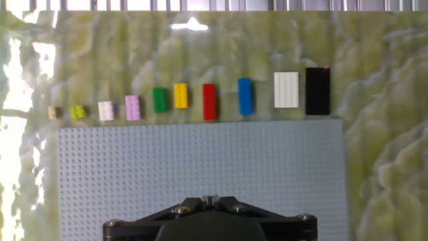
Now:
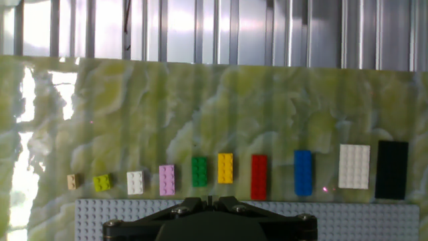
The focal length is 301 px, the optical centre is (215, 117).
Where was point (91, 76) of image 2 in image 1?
[65, 25]
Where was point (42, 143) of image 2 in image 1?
[26, 83]
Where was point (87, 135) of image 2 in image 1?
[64, 75]
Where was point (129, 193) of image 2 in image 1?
[101, 119]
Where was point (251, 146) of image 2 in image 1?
[202, 78]
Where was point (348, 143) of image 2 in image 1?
[280, 71]
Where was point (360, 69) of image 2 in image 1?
[288, 10]
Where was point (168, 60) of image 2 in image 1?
[128, 9]
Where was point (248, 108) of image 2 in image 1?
[198, 46]
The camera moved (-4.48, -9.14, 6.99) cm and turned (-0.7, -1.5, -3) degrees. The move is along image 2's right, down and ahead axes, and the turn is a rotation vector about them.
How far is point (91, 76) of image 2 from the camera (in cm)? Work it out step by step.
Same point in image 1: (65, 25)
Lens distortion: small
Corrected for the turn = (65, 25) rotated by (0.7, 1.5, 3) degrees = (79, 15)
Parallax in y = 15 - 76 = -61 px
Pixels from centre = 15 - 117 = -102 px
Depth = (focal length * move down - pixels from centre * move ahead) / parallax = (301 * (-9.14) - (-102) * 6.99) / (-61) = (-2751.14 - (-712.98)) / (-61) = -2038.16 / (-61) = 33.4 cm
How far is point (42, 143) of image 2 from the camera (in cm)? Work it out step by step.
Same point in image 1: (26, 83)
Lens distortion: small
Corrected for the turn = (26, 83) rotated by (0.7, 1.5, 3) degrees = (39, 70)
Parallax in y = 70 - 143 = -73 px
Pixels from centre = 70 - 117 = -47 px
Depth = (focal length * move down - pixels from centre * move ahead) / parallax = (301 * (-9.14) - (-47) * 6.99) / (-73) = (-2751.14 - (-328.53)) / (-73) = -2422.61 / (-73) = 33.2 cm
